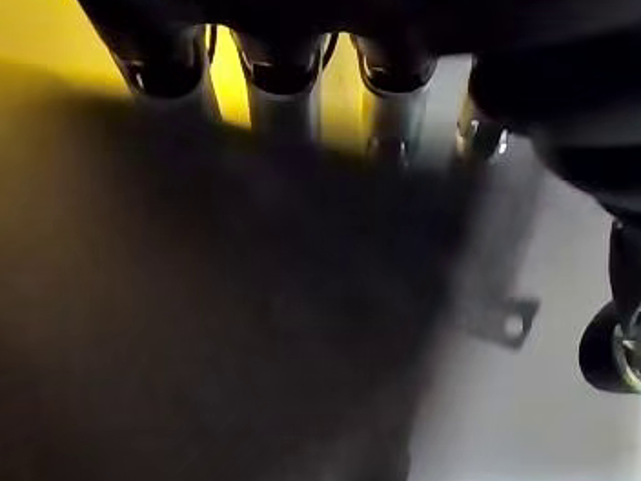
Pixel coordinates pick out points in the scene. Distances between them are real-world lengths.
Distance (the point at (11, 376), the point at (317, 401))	4.2 centimetres
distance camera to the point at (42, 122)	10.3 centimetres
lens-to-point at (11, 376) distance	7.9 centimetres
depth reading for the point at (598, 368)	9.1 centimetres
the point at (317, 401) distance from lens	8.8 centimetres
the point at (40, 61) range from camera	11.6 centimetres
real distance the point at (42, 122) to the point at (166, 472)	6.2 centimetres
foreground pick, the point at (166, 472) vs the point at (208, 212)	The point at (166, 472)
